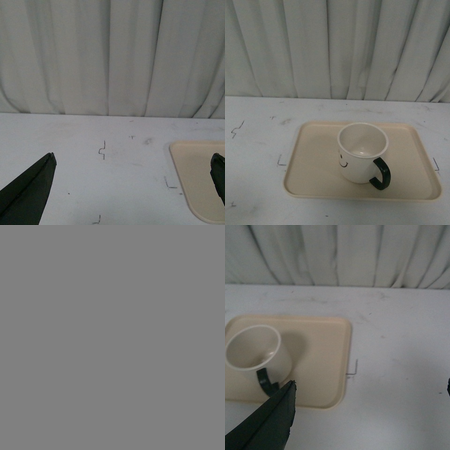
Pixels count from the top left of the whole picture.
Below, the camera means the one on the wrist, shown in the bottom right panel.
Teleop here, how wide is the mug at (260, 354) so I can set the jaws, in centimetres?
roughly 11.8 cm

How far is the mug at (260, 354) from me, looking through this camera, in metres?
roughly 0.398 m

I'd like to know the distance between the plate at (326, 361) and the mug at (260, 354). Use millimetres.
roughly 142 mm

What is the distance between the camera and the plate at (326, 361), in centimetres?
roughly 39.4 cm

